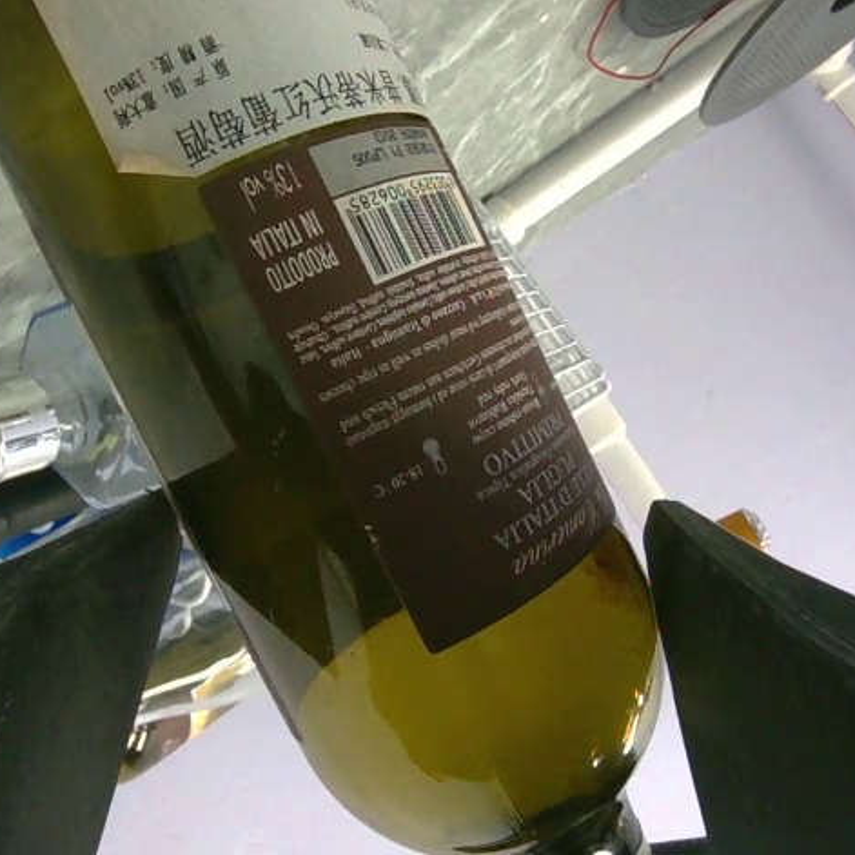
Turning the picture a quarter turn clockwise, is the pale label @ (216,66) then above or below the brown label @ (345,218)?
A: above
B: below
=> A
Seen from the camera, is the motion right or left when the hand shifts sideways from where the pale label @ (216,66) is to where the brown label @ (345,218) is?
A: left
B: right
=> B
